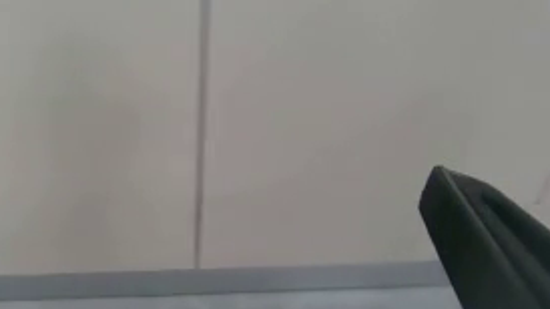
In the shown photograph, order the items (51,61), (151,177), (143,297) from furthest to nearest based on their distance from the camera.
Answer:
(143,297) > (151,177) > (51,61)

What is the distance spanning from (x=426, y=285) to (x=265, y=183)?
34.8 cm

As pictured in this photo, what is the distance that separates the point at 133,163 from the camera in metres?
0.688

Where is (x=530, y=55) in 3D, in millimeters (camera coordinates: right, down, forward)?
(240, -94, 709)

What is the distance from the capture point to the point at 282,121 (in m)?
0.695

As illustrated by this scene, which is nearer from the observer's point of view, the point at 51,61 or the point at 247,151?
the point at 51,61

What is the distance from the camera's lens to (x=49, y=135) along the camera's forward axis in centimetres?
64.6

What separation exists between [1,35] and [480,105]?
0.485 m

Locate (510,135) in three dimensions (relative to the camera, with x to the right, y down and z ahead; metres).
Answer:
(0.243, -0.018, 0.767)

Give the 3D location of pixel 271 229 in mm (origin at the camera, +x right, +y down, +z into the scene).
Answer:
(-7, 89, 786)

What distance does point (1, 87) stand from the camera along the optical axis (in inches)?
23.78

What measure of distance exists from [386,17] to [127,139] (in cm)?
27.3

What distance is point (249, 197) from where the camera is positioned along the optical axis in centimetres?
74.9

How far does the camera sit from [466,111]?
2.409 ft

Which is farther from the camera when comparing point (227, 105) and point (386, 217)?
point (386, 217)

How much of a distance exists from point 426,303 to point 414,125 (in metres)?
0.324

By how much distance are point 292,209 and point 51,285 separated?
1.146 feet

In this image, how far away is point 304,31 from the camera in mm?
640

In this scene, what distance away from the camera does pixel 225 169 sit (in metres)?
0.718

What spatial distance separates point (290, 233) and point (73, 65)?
1.091 feet

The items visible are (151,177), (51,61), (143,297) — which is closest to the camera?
(51,61)

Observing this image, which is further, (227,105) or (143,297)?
(143,297)

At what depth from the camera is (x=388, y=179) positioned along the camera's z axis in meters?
0.772
